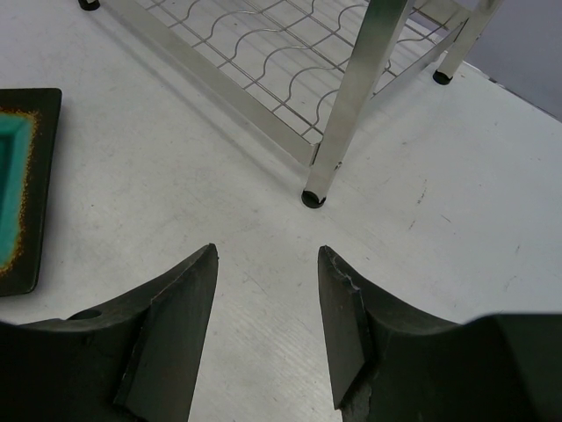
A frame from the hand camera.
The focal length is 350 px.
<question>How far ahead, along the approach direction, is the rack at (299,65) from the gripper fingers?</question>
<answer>Estimated 32.8 centimeters.</answer>
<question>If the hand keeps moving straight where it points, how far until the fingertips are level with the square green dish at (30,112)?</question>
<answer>20.1 centimeters or so.</answer>
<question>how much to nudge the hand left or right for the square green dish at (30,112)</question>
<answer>Best guess: 23.7 centimeters left.</answer>
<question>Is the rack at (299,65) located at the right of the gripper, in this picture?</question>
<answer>Yes.</answer>
